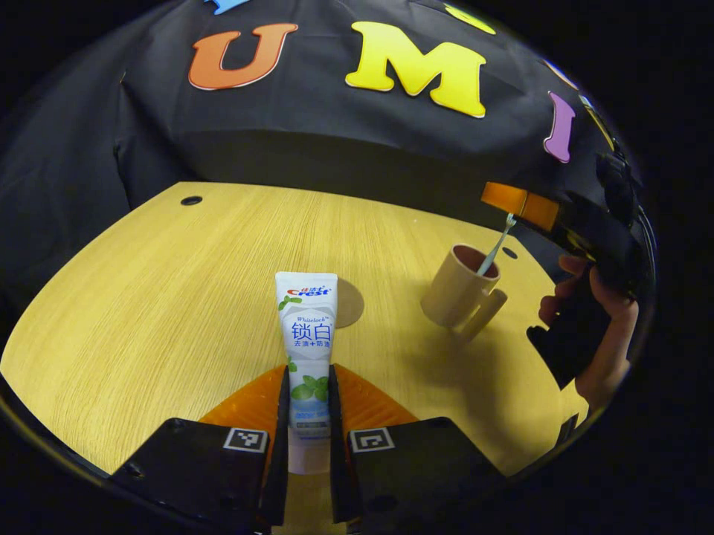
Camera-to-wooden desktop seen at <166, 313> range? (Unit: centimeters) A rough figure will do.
Roughly 19 centimetres from the viewpoint.
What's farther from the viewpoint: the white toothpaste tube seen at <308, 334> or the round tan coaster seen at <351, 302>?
It's the round tan coaster.
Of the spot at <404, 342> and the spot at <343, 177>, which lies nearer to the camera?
The spot at <404, 342>, by the look of it.
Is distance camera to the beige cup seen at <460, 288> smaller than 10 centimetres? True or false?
false
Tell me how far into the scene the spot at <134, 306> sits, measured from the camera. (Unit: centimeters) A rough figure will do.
Around 18 centimetres.
